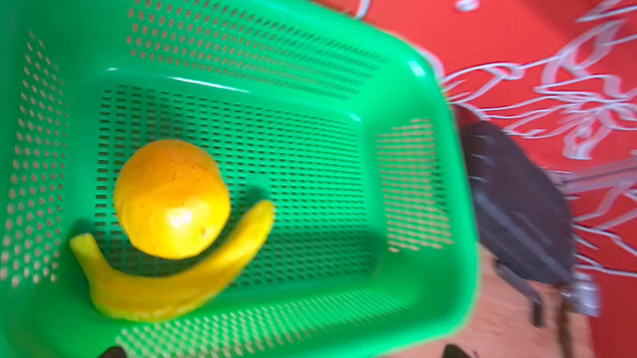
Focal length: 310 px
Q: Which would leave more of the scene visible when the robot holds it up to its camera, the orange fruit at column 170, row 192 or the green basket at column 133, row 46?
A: The orange fruit.
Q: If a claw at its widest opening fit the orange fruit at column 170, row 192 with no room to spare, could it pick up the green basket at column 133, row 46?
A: No.
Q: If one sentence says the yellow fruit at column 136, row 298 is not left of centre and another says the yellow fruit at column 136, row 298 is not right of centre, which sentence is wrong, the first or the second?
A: The first.
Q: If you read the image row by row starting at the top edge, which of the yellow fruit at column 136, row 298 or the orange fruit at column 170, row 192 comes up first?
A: The orange fruit.
